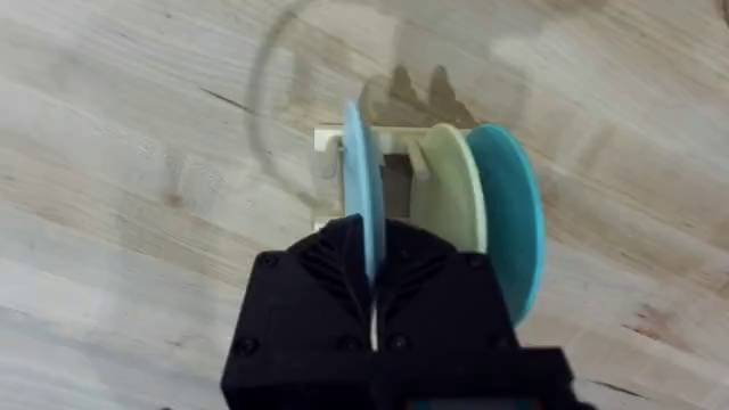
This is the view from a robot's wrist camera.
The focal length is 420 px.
Q1. Tell me the distance between the dish rack at (330, 144) and the spot at pixel (449, 178). In cm, please. No need to be exact. Just the number.
A1. 8

Q2. distance from camera to the pale yellow plate at (448, 195)? In cm, please. No need to be exact. Just the number.
A2. 22

Q3. How far is the teal plate at (515, 216) from me, looking through this camera? In cm, please. No need to be exact. Just the number.
A3. 20

Q4. Compared with the spot at pixel (518, 171), is the spot at pixel (166, 219) farther from the camera?
A4. Yes

Q5. How far away from the viewer does the spot at pixel (59, 285) sit? In cm, please. No need to be exact. Just the number.
A5. 32

Q6. Which is nearest the camera out of the dish rack at (330, 144) and the spot at pixel (201, 316)?
A6. dish rack at (330, 144)

